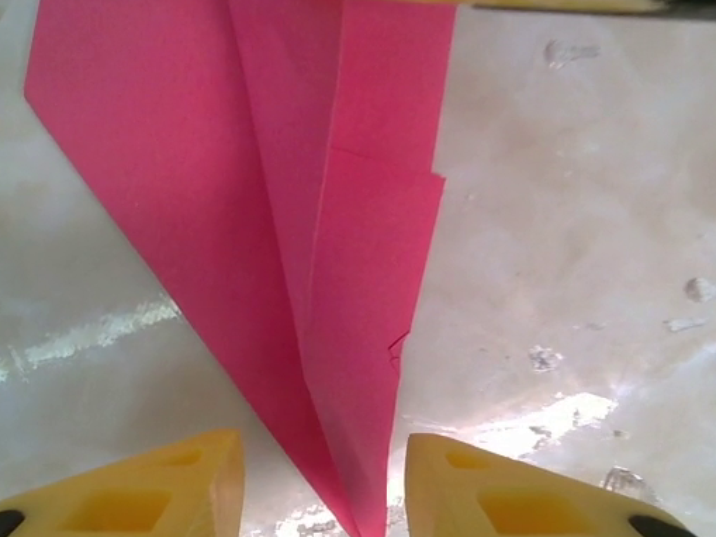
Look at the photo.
fingers-to-magenta-red paper plane located at [303, 196] vertical offset, gripper frame	Up 27 millimetres.
fingertip plane to the magenta-red paper plane located at [303, 196]	56 millimetres.
